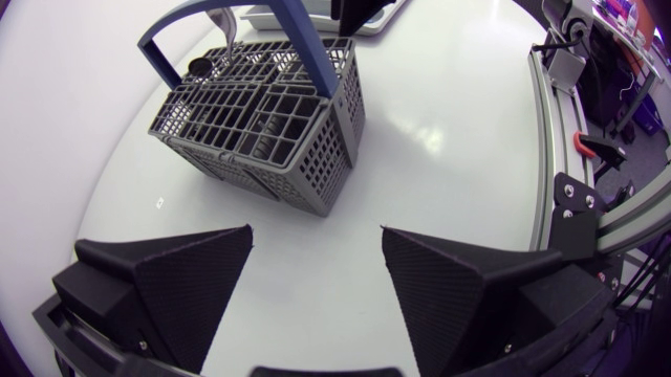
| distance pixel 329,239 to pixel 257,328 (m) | 0.133 |
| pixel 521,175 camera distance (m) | 0.213 |
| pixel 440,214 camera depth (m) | 0.224 |
